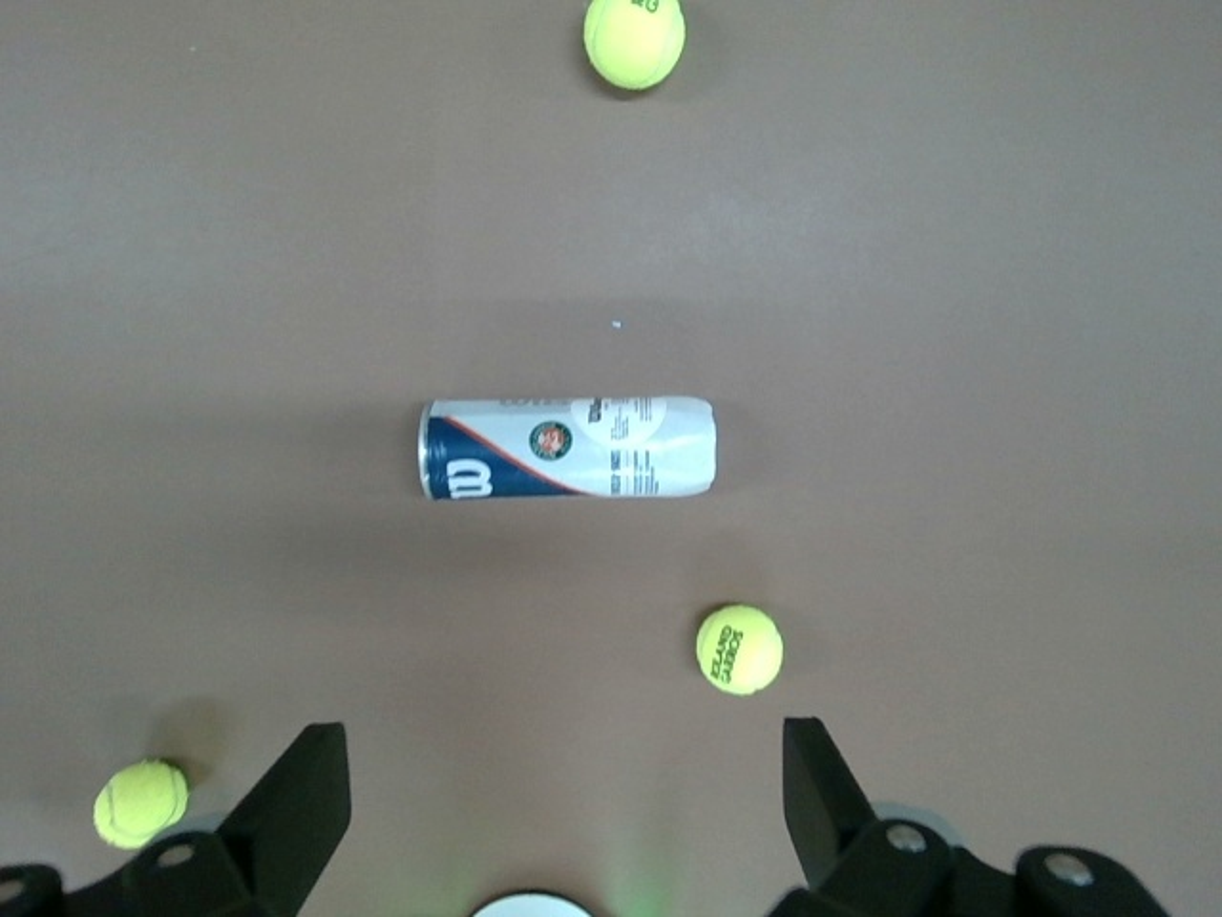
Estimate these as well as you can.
**Question:** What length does the can have in centimetres? A rough figure will do. Return JSON.
**Answer:** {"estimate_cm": 21}

**Question:** How wide does the hand have to open to take the can in centimetres? A rough figure will do. Return JSON.
**Answer:** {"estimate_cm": 7}

**Question:** Distance between the can seen at x=531, y=447 and the ball seen at x=634, y=37 please
[centimetres] A rough figure will do. Return JSON.
**Answer:** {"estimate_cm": 28}

